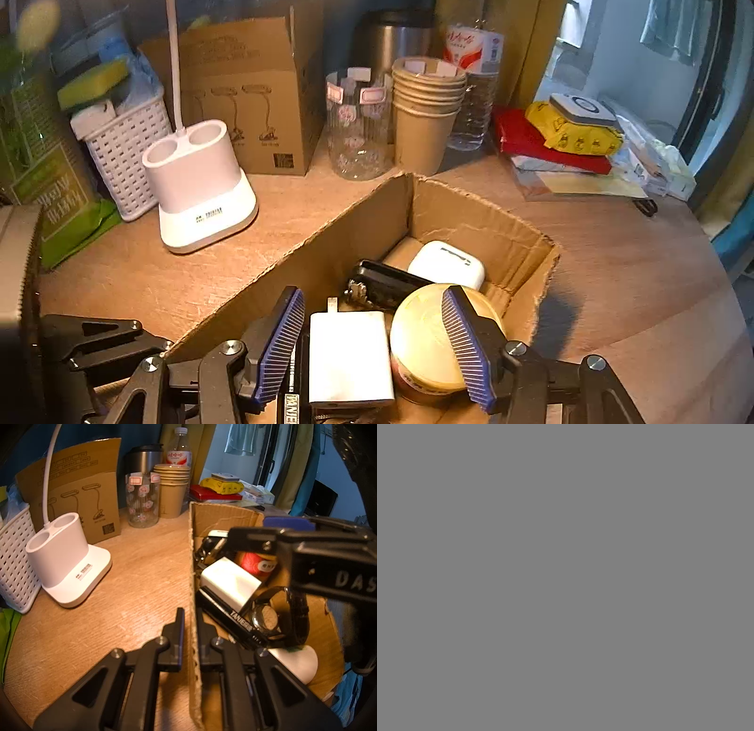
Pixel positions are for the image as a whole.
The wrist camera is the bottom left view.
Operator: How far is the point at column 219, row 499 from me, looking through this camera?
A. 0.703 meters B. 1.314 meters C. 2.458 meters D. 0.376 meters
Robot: D. 0.376 meters
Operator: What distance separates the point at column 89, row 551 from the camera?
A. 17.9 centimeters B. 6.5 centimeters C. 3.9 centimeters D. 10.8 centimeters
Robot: A. 17.9 centimeters
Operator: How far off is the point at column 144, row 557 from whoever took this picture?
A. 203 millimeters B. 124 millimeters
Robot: A. 203 millimeters
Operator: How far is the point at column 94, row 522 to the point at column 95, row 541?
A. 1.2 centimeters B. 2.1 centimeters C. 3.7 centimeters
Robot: C. 3.7 centimeters
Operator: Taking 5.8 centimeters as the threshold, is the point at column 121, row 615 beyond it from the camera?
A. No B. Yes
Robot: B. Yes
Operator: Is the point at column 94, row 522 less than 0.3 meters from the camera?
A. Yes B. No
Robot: A. Yes
